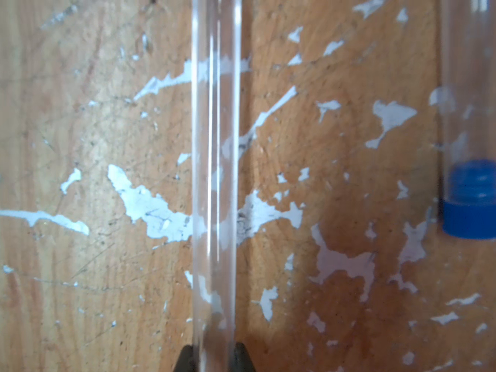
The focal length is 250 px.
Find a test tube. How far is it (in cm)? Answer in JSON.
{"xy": [215, 14], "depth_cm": 7.4}
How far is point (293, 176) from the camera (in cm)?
8.7
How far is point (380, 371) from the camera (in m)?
0.109
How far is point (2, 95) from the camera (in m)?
0.083
